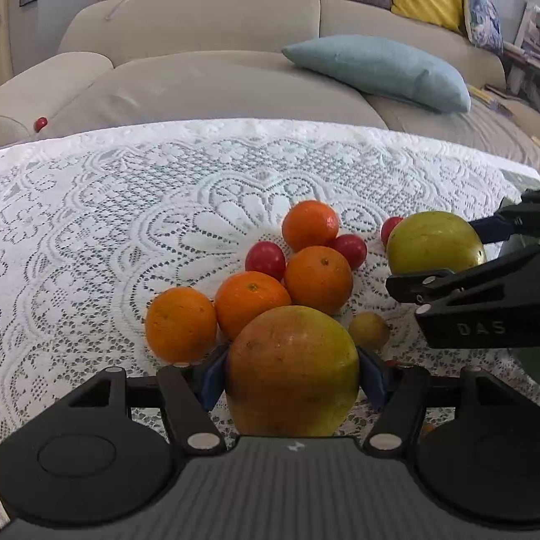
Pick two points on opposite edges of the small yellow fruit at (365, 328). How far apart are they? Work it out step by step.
Physical span ≈ 2.8 cm
Endpoints: (349, 323), (389, 337)
Span in the image = √((389 − 349)² + (337 − 323)²) = 42 px
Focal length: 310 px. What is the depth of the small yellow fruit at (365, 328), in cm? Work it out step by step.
Depth = focal length × physical span ÷ span in the image = 310 × 2.8 ÷ 42 = 20.7 cm
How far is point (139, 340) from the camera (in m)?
0.182
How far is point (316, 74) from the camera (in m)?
0.620
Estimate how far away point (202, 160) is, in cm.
32.9
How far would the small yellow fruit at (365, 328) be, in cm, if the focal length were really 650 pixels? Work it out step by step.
Depth = focal length × physical span ÷ span in the image = 650 × 2.8 ÷ 42 = 43.3 cm
